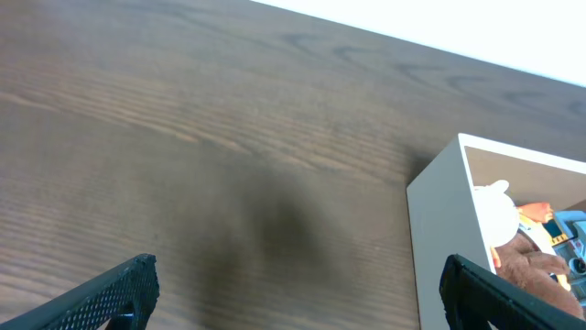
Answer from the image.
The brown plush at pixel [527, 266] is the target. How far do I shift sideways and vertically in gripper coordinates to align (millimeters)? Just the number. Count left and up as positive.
[-185, -102]
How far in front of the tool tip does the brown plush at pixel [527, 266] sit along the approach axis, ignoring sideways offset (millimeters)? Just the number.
104
